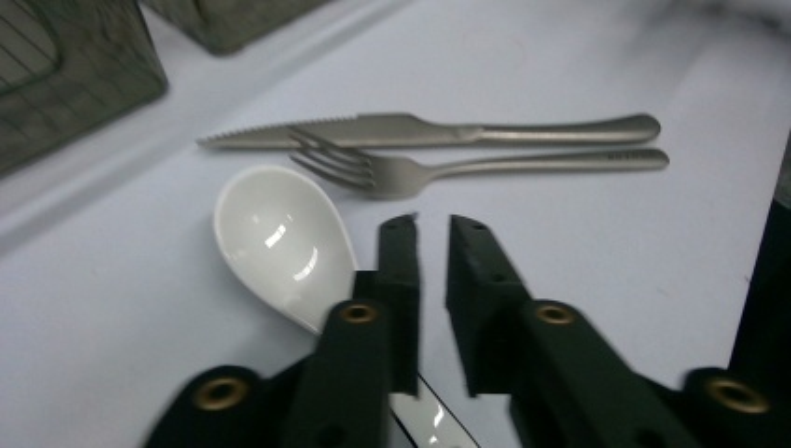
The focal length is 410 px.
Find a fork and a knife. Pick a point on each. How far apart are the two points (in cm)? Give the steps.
Fork: pixel (388, 178), depth: about 17.9 cm
Knife: pixel (377, 129), depth: about 19.2 cm
Gap across the image: about 2.5 cm
Depth gap = 19.2 - 17.9 = 1.3 cm
Straight-line distance = sqrt(gap across the image^2 + depth gap^2) = sqrt(2.5^2 + 1.3^2) = 2.8 cm
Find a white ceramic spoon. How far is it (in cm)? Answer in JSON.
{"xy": [280, 236], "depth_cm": 14.8}
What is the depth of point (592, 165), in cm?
20.0
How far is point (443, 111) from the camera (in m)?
0.209
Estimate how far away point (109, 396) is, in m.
0.125
